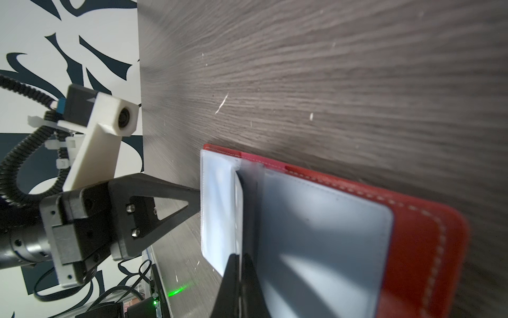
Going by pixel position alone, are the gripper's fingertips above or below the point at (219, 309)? Above
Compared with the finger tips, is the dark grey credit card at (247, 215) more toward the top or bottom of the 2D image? Top
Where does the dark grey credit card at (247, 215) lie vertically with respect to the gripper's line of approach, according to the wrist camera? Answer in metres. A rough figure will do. Up by 0.01 meters
